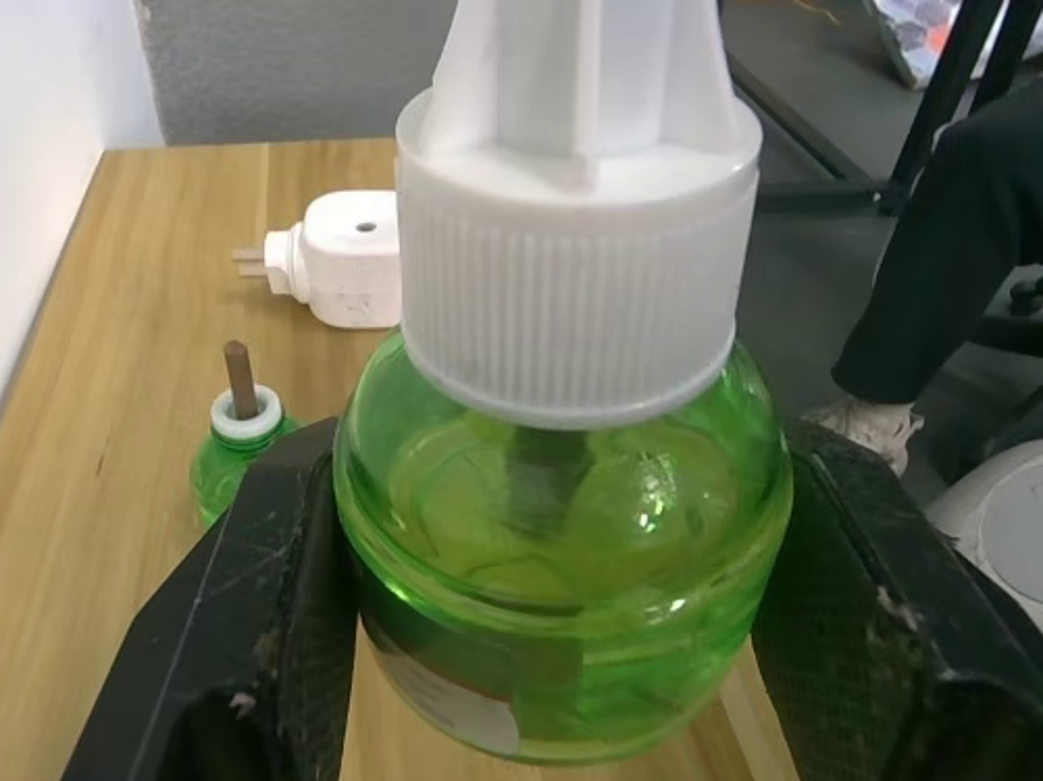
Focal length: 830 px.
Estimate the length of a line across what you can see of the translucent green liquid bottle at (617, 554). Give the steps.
Actual size ≈ 3.6 cm
Edge pixels: (353, 545), (773, 560)
Size in pixels = √((773 − 353)² + (560 − 545)²) = 420 px
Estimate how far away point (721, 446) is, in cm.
6.8
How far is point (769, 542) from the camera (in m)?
0.071
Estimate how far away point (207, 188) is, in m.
0.464
